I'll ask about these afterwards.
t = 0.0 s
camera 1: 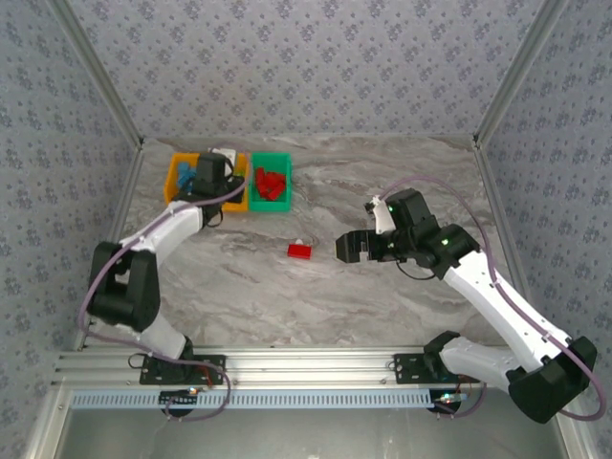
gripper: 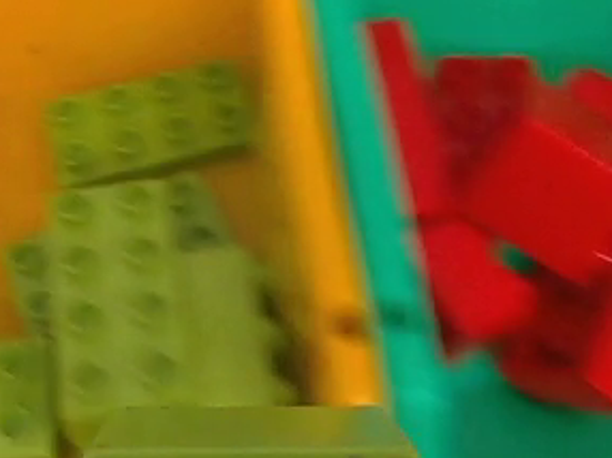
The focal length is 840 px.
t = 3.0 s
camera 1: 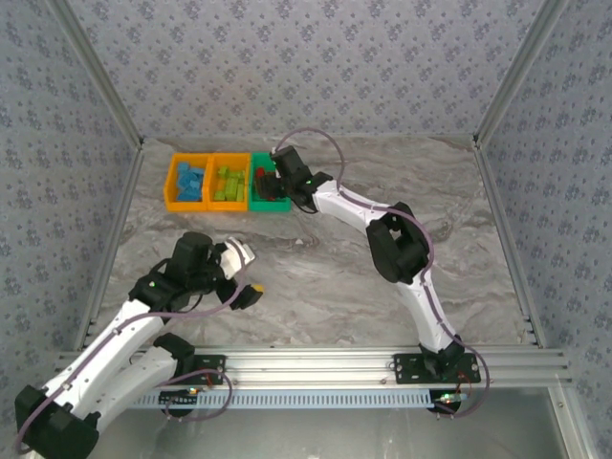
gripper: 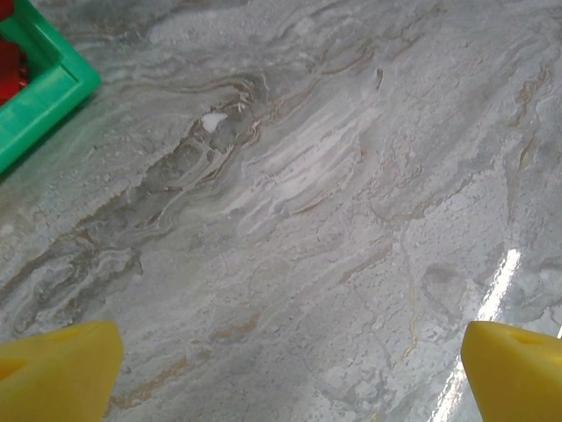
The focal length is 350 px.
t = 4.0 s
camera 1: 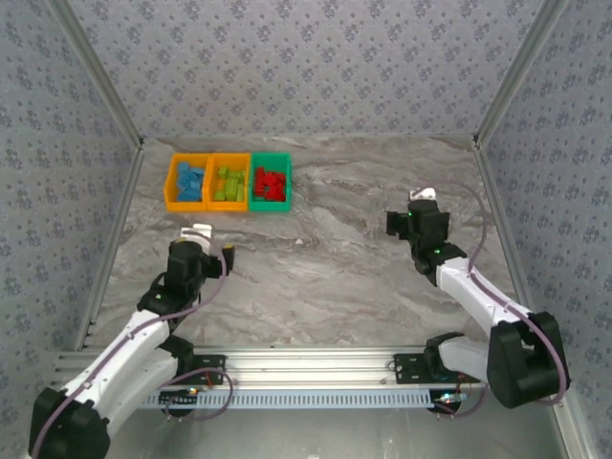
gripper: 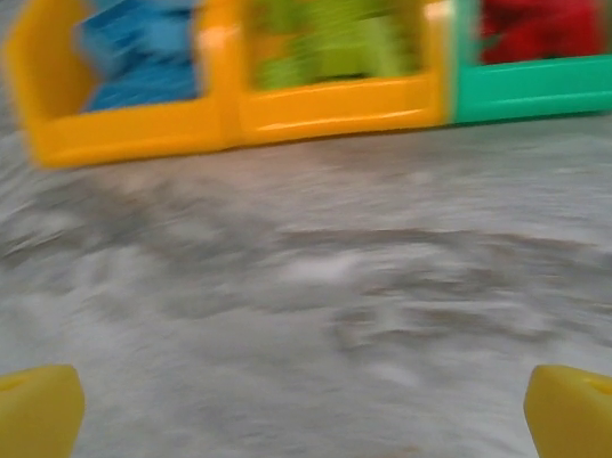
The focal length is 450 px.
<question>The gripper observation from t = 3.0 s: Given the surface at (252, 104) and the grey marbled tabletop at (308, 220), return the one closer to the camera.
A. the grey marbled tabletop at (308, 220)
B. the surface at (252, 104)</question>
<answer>A</answer>
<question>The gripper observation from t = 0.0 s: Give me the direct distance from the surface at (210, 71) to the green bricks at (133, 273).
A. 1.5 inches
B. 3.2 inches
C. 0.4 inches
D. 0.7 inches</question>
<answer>B</answer>
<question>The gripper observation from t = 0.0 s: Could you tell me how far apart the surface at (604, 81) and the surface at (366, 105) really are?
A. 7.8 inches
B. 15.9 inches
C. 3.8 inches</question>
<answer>C</answer>
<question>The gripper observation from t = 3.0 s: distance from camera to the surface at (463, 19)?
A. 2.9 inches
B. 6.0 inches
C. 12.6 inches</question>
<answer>C</answer>
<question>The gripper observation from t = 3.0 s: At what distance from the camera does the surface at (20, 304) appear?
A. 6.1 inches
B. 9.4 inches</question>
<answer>B</answer>
